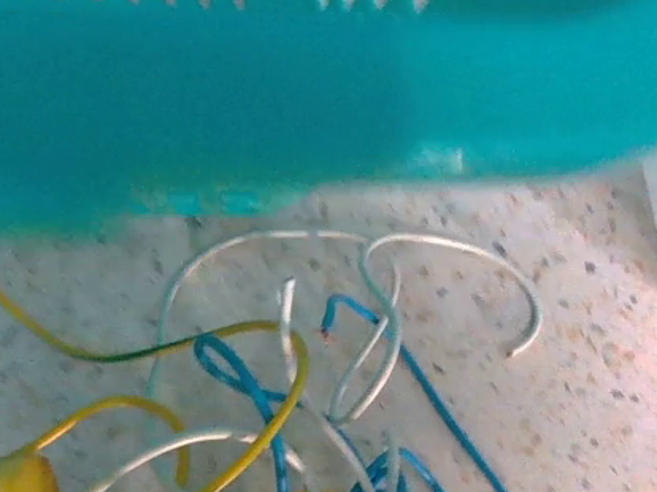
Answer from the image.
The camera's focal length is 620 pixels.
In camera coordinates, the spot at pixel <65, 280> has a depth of 14.0cm.
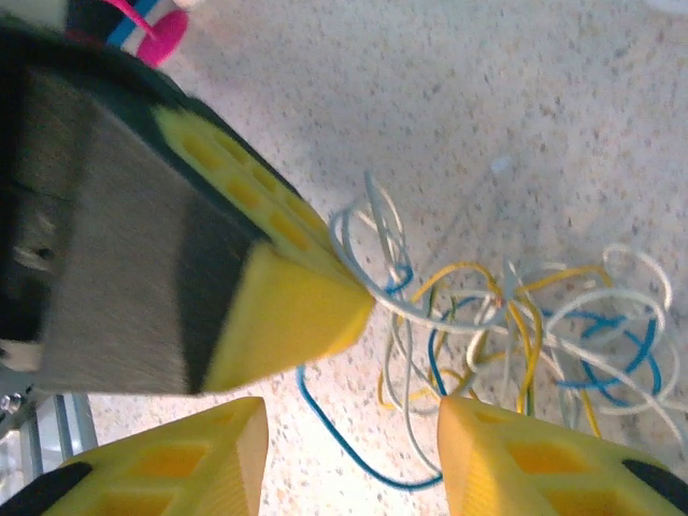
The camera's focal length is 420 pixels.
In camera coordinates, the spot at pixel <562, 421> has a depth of 14.9cm.
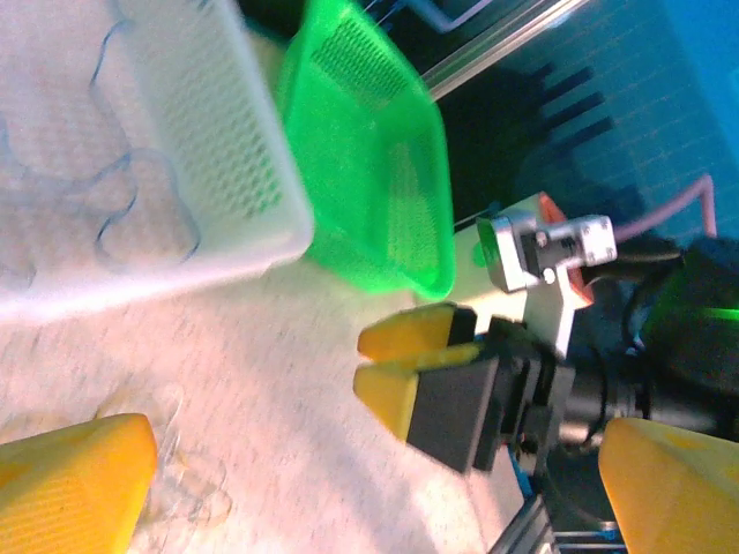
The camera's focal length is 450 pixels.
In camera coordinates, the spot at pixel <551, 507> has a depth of 71.7cm.
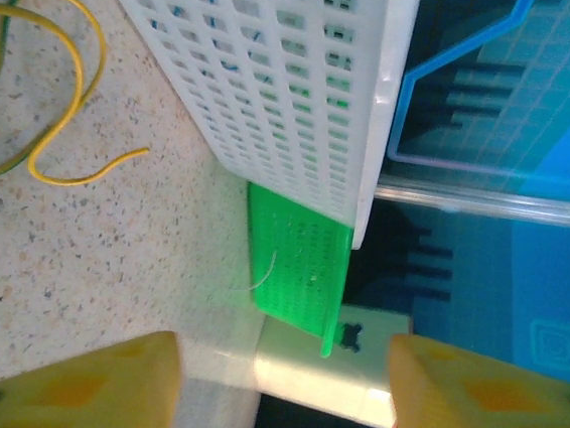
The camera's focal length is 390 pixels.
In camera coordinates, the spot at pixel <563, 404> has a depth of 6.2cm.
